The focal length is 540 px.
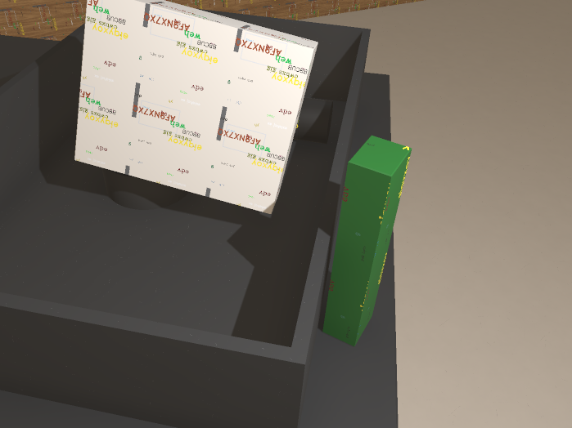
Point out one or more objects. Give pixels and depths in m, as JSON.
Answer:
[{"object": "box", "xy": [364, 235], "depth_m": 0.424}]

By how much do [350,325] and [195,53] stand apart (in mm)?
296

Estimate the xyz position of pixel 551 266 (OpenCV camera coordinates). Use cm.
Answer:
(90.3, 18.0, 184.0)

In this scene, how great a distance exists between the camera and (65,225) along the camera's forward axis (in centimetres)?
61.5

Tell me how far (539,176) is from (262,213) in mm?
1942

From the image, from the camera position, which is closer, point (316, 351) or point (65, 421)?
point (65, 421)

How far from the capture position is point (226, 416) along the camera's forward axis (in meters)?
0.411

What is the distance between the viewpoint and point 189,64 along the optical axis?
52.5 centimetres

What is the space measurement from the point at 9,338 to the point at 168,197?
276 millimetres

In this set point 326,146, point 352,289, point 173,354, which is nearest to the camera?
point 173,354

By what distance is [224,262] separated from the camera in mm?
582

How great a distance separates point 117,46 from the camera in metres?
0.526

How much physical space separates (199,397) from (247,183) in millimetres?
238

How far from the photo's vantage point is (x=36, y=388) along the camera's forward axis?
0.441 metres

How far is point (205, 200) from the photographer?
0.663m

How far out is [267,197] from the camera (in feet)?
1.869

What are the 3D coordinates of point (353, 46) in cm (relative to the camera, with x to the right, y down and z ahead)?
(10.2, -25.2, 81.6)

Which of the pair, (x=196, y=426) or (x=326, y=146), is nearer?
(x=196, y=426)
